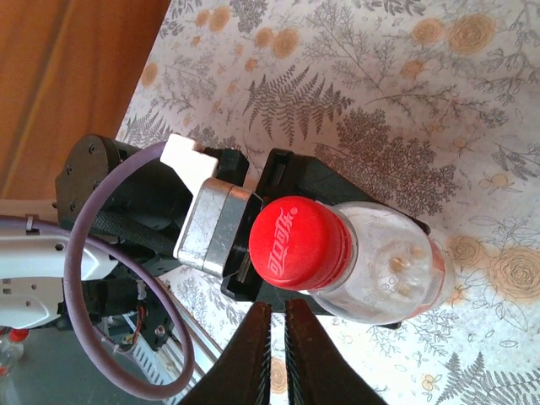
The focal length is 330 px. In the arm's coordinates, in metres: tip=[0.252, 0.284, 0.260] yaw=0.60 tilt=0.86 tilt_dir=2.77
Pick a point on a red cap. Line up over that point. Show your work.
Red cap: at (295, 249)
Going straight down, the gripper lands at: (356, 299)
Gap right in the image ~ 0.004 m
Gap up in the image ~ 0.019 m
Image right, in the arm's axes = (cos(yaw), sin(yaw)) = (cos(0.60), sin(0.60)) = (0.825, 0.565)
Image up, in the arm's axes = (-sin(yaw), cos(yaw)) = (-0.565, 0.825)
Move = gap right * image right + gap up * image up = 0.004 * (0.825, 0.565) + 0.019 * (-0.565, 0.825) = (-0.007, 0.018) m
Target = tip + move = (0.252, 0.284) + (-0.007, 0.018) = (0.245, 0.302) m
Distance to move = sqrt((-0.007)**2 + 0.018**2) = 0.019 m
Lined up before the move (within 0.02 m)? 0.019 < 0.02, so yes
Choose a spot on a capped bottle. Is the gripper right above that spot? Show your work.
Capped bottle: at (388, 261)
Going straight down, the gripper lands at: (356, 299)
Gap right in the image ~ 0.015 m
Gap up in the image ~ 0.016 m
Image right, in the arm's axes = (cos(yaw), sin(yaw)) = (cos(0.60), sin(0.60)) = (0.825, 0.565)
Image up, in the arm's axes = (-sin(yaw), cos(yaw)) = (-0.565, 0.825)
Move = gap right * image right + gap up * image up = 0.015 * (0.825, 0.565) + 0.016 * (-0.565, 0.825) = (0.003, 0.022) m
Target = tip + move = (0.252, 0.284) + (0.003, 0.022) = (0.255, 0.306) m
Distance to move = sqrt(0.003**2 + 0.022**2) = 0.022 m
Lined up (within 0.02 m)? 0.022 >= 0.02, so no
